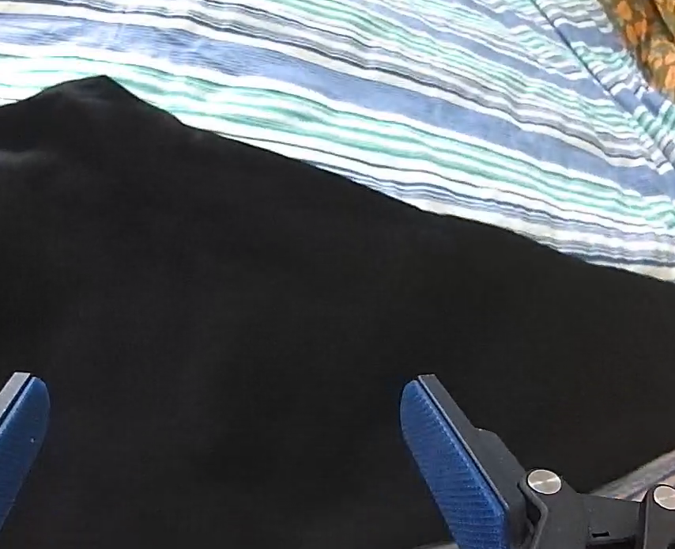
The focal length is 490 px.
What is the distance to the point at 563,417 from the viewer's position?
0.906 feet

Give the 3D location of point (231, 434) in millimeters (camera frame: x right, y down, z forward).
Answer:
(-41, 66, 189)

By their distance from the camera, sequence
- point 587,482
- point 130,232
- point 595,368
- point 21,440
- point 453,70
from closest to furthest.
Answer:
1. point 21,440
2. point 130,232
3. point 587,482
4. point 595,368
5. point 453,70

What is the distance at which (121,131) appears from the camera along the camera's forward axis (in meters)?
0.227

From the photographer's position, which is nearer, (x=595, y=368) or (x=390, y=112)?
(x=595, y=368)

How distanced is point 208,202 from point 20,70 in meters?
0.194

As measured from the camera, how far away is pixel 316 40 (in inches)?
17.20

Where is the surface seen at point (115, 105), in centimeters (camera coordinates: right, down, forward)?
(-11.4, -8.9, 22.5)

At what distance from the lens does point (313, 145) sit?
343mm

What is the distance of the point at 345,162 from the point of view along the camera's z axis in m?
0.345

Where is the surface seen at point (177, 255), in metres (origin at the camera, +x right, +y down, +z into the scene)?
(-0.075, -0.009, 0.221)

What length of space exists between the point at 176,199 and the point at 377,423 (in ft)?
0.487

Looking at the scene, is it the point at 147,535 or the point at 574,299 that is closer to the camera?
the point at 147,535

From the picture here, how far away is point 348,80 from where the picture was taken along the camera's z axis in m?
0.420

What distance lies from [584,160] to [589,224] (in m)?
0.143

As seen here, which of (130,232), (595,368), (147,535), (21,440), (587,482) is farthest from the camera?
(595,368)

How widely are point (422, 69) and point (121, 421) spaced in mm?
463

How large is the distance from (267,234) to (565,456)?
0.730 ft

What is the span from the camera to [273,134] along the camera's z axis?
0.332 meters

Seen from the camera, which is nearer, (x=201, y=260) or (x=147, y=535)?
(x=147, y=535)

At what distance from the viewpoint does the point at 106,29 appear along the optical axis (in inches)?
13.13

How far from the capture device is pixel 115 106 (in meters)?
0.225

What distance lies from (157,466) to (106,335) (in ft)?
0.194
